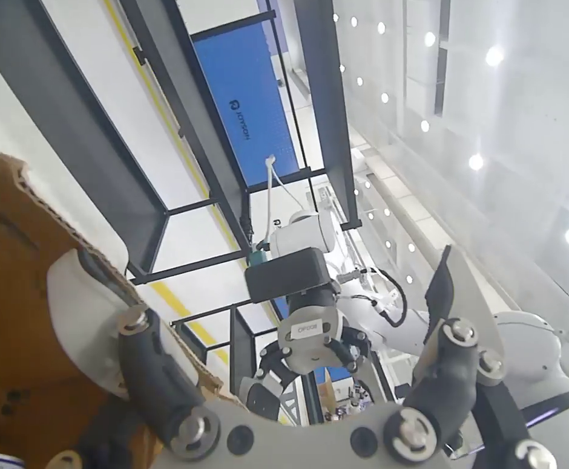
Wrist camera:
Operator: Now determine: the surface at (367, 16) or the surface at (343, 332), which is farther from the camera?
Robot: surface at (367, 16)
Operator: Which lies at the greater depth: the surface at (203, 135) or the surface at (436, 24)?
Robot: surface at (436, 24)
Operator: I need the actual distance from the surface at (367, 16) to the surface at (436, 24), not the on-screen one. I need it in feet. Round it. Leave out the unit.
Robot: 5
